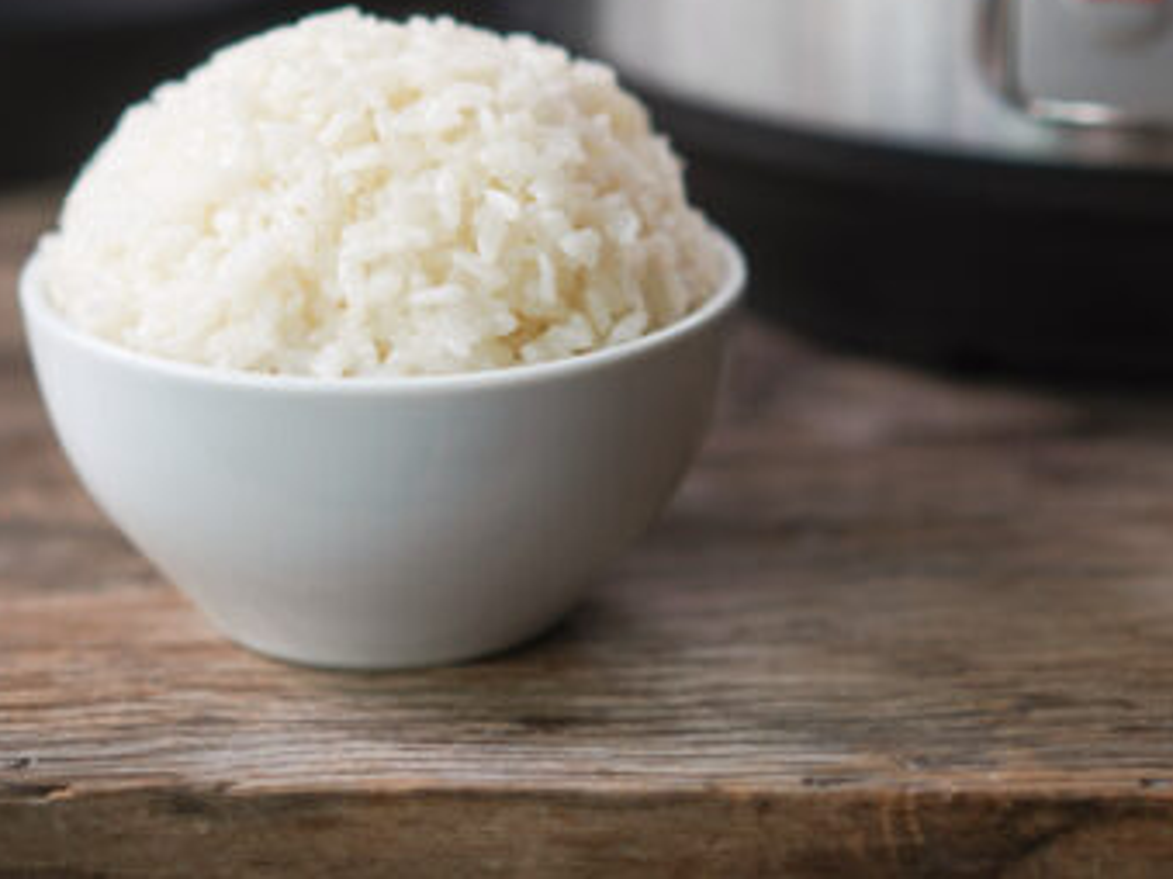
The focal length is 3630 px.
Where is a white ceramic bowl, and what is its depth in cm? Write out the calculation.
Pixel: (385, 486)
Edges: (88, 486), (683, 472)
Apparent size = sqrt((683 - 88)**2 + (486 - 472)**2) = 595 px
True size ~ 8.2 cm
Distance from the camera = focal length * true size / apparent size = 3630 * 8.2 / 595 = 50.0 cm
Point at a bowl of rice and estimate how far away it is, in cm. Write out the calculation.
Pixel: (385, 337)
Edges: (39, 365), (738, 295)
Apparent size = sqrt((738 - 39)**2 + (365 - 295)**2) = 702 px
True size ~ 9.7 cm
Distance from the camera = focal length * true size / apparent size = 3630 * 9.7 / 702 = 50.2 cm
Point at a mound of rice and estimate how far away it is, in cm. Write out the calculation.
Pixel: (378, 205)
Edges: (46, 240), (704, 219)
Apparent size = sqrt((704 - 46)**2 + (240 - 219)**2) = 658 px
True size ~ 9.1 cm
Distance from the camera = focal length * true size / apparent size = 3630 * 9.1 / 658 = 50.2 cm
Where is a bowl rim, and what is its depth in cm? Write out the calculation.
Pixel: (371, 385)
Edges: (32, 351), (738, 302)
Apparent size = sqrt((738 - 32)**2 + (351 - 302)**2) = 708 px
True size ~ 10.0 cm
Distance from the camera = focal length * true size / apparent size = 3630 * 10.0 / 708 = 51.3 cm
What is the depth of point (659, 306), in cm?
51.1
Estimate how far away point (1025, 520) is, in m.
0.580
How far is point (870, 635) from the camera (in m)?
0.537
